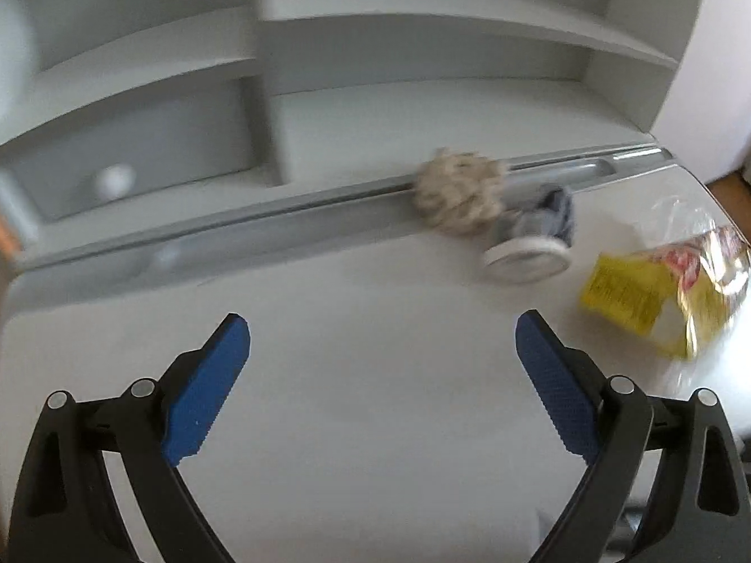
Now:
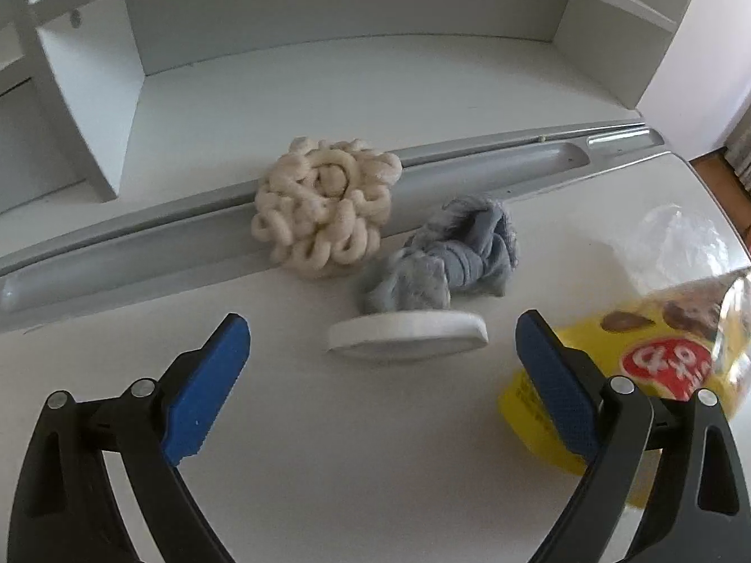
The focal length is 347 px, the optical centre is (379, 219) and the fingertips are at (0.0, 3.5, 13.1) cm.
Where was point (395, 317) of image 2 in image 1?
[526, 238]
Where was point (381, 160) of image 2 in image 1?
[495, 163]
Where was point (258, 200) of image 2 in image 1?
[419, 185]
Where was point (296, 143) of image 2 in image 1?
[440, 151]
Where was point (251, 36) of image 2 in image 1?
[365, 73]
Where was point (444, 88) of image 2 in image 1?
[512, 120]
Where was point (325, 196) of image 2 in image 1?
[473, 180]
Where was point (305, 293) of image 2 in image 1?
[453, 242]
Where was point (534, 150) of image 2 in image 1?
[577, 164]
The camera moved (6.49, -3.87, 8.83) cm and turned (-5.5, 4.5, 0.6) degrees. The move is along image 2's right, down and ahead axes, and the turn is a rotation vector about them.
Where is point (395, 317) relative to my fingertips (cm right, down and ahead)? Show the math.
Same point in image 1: (526, 238)
Lens distortion: small
Corrected for the turn = (526, 238) rotated by (5.5, -4.5, -0.6) degrees = (495, 203)
Parallax in y = 203 − 317 = -114 px
Pixels from centre = 203 − 219 = -16 px
Depth = (focal length × move down − pixels from centre × move ahead) ÷ parallax = (347 × (-3.87) − (-16) × 8.83) ÷ (-114) = (-1342.89 − (-141.28)) ÷ (-114) = -1201.61 ÷ (-114) = 10.5 cm
Right of the camera = (x − centre x) × depth ÷ focal length = (395 − 379) × 10.5 ÷ 347 = 0.5 cm
Down from the camera = (y − centre y) × depth ÷ focal length = (317 − 219) × 10.5 ÷ 347 = 3.0 cm
Offset = (right, down, depth) − fingertips = (0.5, 3.0, 10.5) − (0.0, 3.5, 13.1) = (0.5, -0.5, -2.6) cm
Would the fingertips close on that exact spot? maybe
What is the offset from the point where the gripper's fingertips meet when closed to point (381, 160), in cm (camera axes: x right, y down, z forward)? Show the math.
Same point in image 1: (495, 163)
Lens distortion: too large to triangulate
Depth by eye ≈ 15.2 cm
Right of the camera = (x − centre x) × depth ÷ focal length = (381 − 379) × 15.2 ÷ 347 = 0.1 cm
Down from the camera = (y − centre y) × depth ÷ focal length = (160 − 219) × 15.2 ÷ 347 = -2.6 cm
Offset = (right, down, depth) − fingertips = (0.1, -2.6, 15.2) − (0.0, 3.5, 13.1) = (0.1, -6.1, 2.1) cm
Would the fingertips close on that exact spot? no
